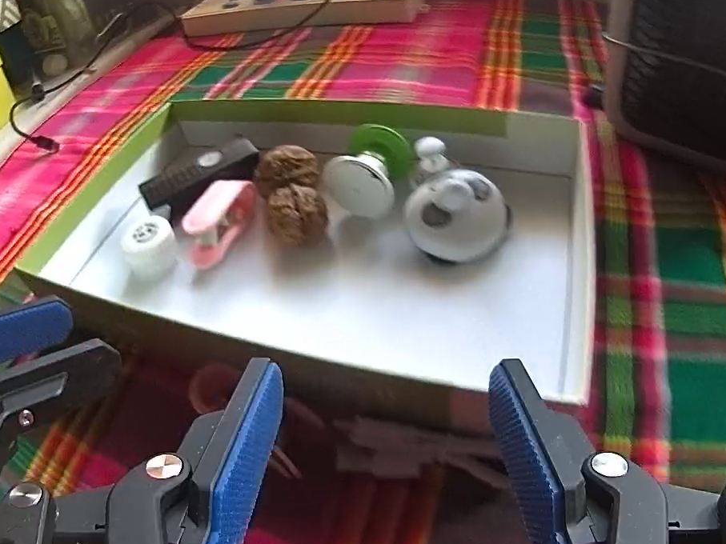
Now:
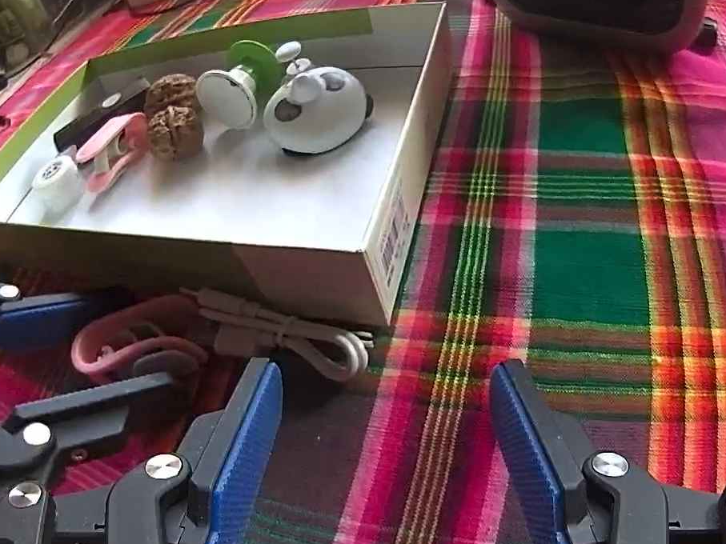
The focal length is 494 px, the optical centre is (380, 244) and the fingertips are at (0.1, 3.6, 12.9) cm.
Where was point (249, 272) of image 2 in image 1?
[449, 408]
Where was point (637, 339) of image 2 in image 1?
out of view
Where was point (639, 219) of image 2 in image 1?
out of view
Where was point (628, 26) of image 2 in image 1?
out of view
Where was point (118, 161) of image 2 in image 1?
[226, 233]
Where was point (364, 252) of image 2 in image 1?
[572, 399]
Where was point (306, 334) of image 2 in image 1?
[471, 450]
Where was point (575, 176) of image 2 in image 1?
[693, 307]
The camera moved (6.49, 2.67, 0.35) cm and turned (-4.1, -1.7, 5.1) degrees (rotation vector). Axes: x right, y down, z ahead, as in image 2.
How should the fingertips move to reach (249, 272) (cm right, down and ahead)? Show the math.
In image 1: (449, 408)
Lens distortion: small
Corrected for the turn = (449, 408) rotated by (4.1, 1.7, -5.1) degrees = (475, 363)
Parallax in x = 475 - 249 = 226 px
Pixels from centre = 475 - 380 = 95 px
Depth = (focal length * move right - pixels from centre * move ahead) / parallax = (494 * 6.49 - 95 * 0.35) / 226 = (3206.06 - 33.25) / 226 = 3172.81 / 226 = 14.0 cm
Right of the camera ~ -3.9 cm
Down from the camera ~ 0.8 cm
Offset = (right, down, depth) - fingertips = (-3.9, 0.8, 14.0) - (0.1, 3.6, 12.9) = (-4.0, -2.8, 1.1) cm
Between the fingers? no
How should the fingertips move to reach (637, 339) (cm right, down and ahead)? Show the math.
In image 1: out of view, so can't triangulate
Estimated depth ~ 12.4 cm
Right of the camera ~ 7.2 cm
Down from the camera ~ 2.7 cm
Offset = (right, down, depth) - fingertips = (7.2, 2.7, 12.4) - (0.1, 3.6, 12.9) = (7.1, -0.9, -0.5) cm
Between the fingers? no
